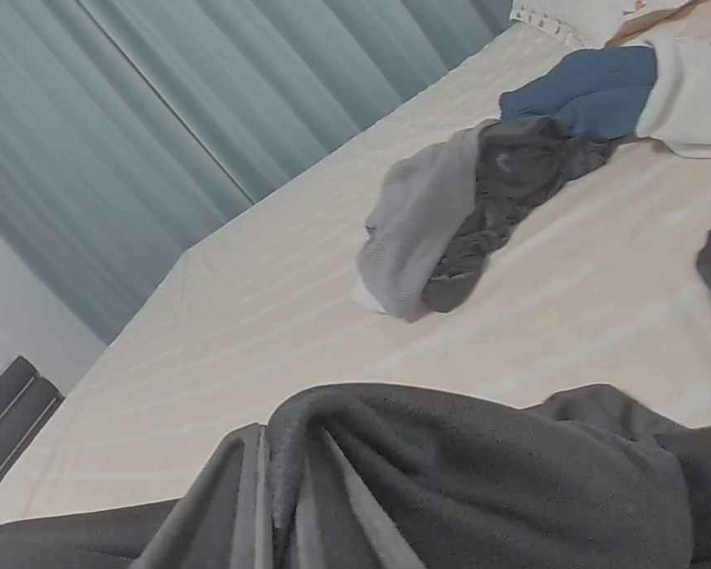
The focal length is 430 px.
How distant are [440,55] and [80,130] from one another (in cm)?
166.4

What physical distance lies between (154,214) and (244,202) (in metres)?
0.51

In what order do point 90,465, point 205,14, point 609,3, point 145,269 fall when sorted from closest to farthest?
point 609,3 < point 90,465 < point 205,14 < point 145,269

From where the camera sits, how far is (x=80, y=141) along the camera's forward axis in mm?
1703

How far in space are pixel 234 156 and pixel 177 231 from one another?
535mm

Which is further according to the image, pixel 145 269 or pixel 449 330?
pixel 145 269

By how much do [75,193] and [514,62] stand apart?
2.12 m

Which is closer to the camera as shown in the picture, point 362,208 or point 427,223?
point 427,223

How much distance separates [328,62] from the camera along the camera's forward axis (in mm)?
1444

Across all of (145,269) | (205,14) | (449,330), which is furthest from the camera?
(145,269)

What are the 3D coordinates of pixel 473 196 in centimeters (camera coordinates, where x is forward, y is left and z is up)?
(45.2, -12.9, 9.1)

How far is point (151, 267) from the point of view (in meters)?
2.13

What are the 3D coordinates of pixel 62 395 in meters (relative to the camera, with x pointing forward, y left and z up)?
(2.238, 1.763, -0.763)

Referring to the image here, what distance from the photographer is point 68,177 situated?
6.017ft

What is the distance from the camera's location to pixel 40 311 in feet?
7.52

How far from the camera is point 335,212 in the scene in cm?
88.8

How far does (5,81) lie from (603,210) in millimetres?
2468

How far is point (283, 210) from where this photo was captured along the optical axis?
119.9cm

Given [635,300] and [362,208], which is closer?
[635,300]

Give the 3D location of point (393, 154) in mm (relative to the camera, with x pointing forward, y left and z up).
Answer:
(932, -90, 286)

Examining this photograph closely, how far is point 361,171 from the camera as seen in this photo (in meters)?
1.00

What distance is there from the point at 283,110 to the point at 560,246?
1411mm

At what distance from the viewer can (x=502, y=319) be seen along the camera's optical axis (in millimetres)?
394
